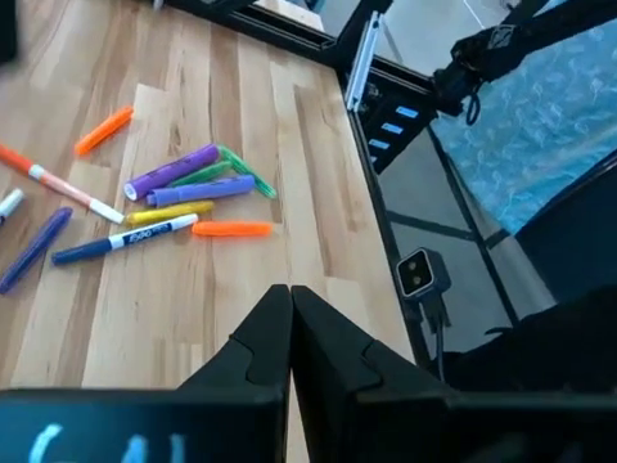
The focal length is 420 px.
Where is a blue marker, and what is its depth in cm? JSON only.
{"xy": [93, 250], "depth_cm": 34.2}
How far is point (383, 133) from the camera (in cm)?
83.2
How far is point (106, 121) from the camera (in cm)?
42.7
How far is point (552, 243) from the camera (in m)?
2.076
